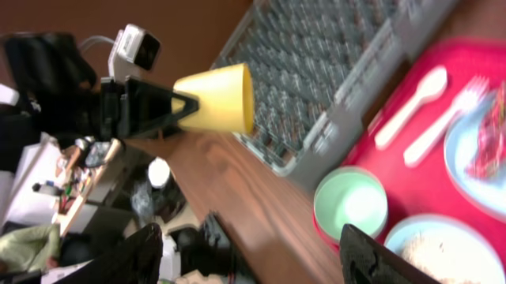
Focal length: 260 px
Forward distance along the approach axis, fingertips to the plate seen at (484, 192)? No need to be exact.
207 mm.
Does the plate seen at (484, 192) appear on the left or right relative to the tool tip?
Right.
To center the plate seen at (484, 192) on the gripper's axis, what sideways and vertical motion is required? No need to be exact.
Right: 307 mm, down: 130 mm.
